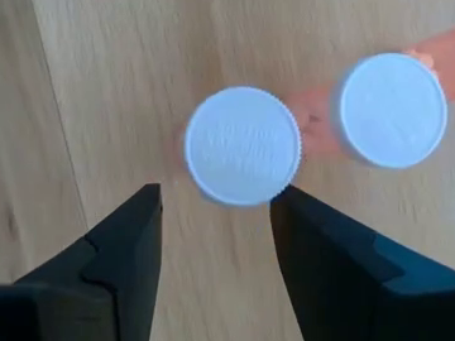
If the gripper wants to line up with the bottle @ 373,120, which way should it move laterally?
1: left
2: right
2
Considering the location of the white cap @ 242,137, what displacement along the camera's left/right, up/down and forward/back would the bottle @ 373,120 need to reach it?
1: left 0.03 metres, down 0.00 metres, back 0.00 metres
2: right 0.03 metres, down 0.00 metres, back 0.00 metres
1
